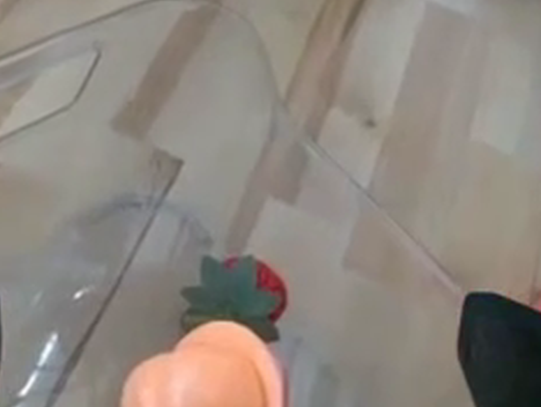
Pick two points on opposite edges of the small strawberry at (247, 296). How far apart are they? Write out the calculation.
Real size: about 3.7 cm
Edges: (191, 287), (284, 302)
Size in pixels = sqrt((284 - 191)^2 + (302 - 287)^2) = 94 px
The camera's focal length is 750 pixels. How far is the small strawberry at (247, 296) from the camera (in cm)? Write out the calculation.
Depth = focal length * real size / size in pixels = 750 * 3.7 / 94 = 29.5 cm
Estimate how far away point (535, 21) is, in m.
0.478
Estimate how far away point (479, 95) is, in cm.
43.1
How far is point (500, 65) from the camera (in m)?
0.448
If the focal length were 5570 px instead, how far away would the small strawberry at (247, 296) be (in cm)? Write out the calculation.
Depth = focal length * real size / size in pixels = 5570 * 3.7 / 94 = 219.2 cm
